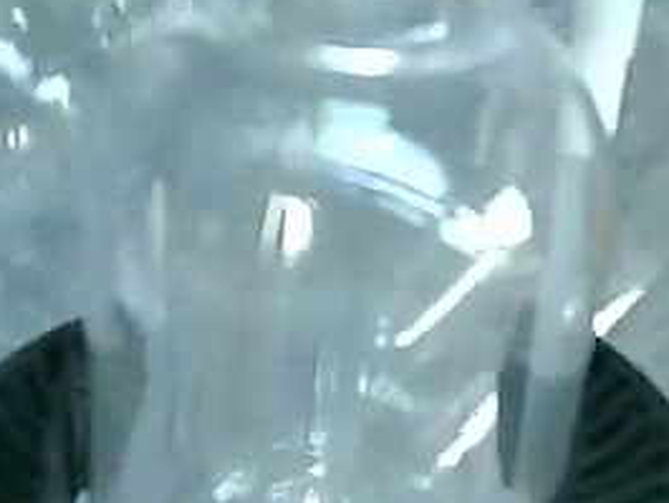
Q: distance camera pixel (629, 16)
A: 19.7 centimetres
Q: Which one is more in the foreground, pixel (1, 112) or pixel (122, 436)?
A: pixel (122, 436)
Q: Distance from pixel (571, 491) to pixel (629, 16)?
A: 11.5 centimetres
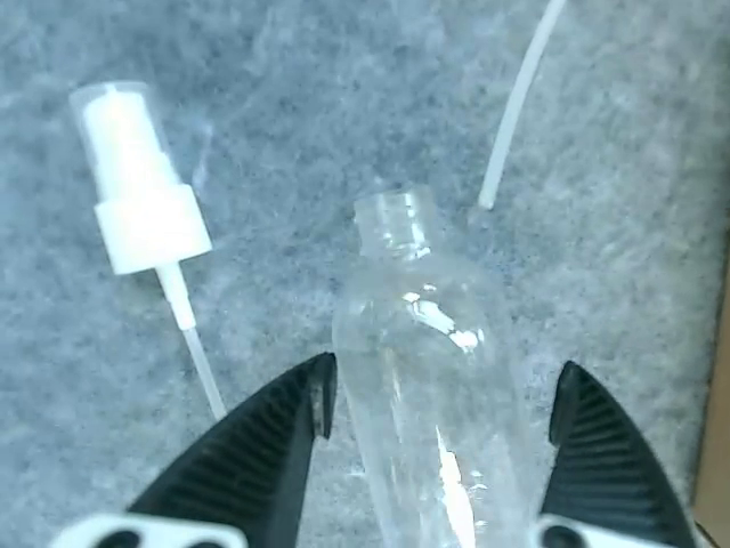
Q: distance camera the capped white sprayer at (138, 194)
A: 11.6 centimetres
Q: Which one is more in the foreground, pixel (180, 333) or pixel (114, 217)?
A: pixel (114, 217)
Q: Distance from the separate loose tube at (520, 103) to pixel (92, 497)?
A: 16.4 centimetres
